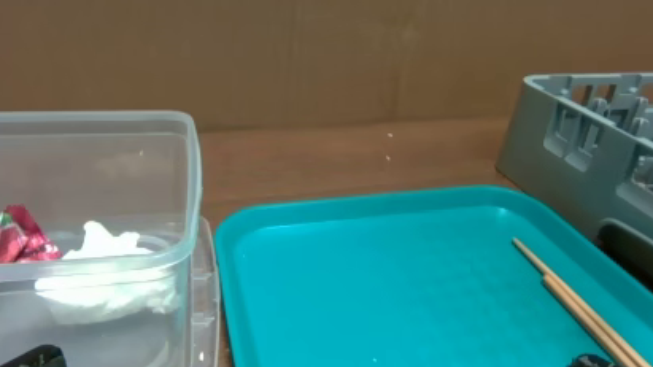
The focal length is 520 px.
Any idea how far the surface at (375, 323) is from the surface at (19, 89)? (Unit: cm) I get 44.8 cm.
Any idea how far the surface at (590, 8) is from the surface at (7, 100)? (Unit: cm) I get 72.3 cm.
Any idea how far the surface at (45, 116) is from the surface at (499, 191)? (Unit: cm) I get 39.5 cm.
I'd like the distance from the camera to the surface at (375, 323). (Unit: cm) 35.1 cm or so.
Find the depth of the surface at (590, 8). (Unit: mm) The surface at (590, 8) sits about 694 mm away.
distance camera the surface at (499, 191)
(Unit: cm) 50.0 cm from the camera.
